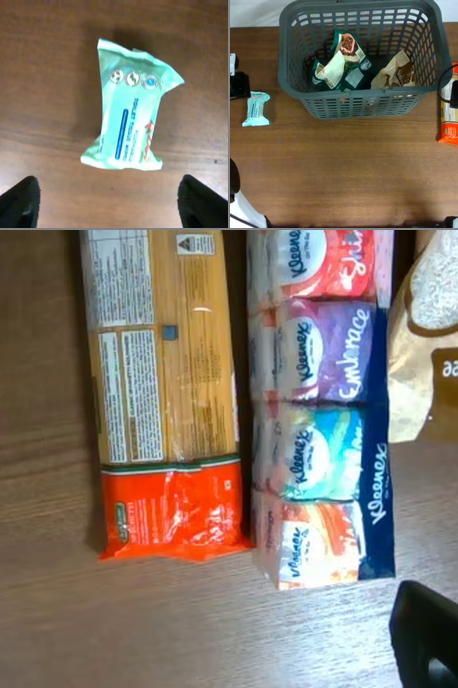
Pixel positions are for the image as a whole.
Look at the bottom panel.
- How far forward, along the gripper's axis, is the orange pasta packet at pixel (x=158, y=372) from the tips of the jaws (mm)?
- ~179 millimeters
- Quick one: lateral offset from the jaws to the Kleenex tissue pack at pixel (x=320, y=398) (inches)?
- 3.1 inches right
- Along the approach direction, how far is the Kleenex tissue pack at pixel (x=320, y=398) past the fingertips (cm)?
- ~15.5 centimeters
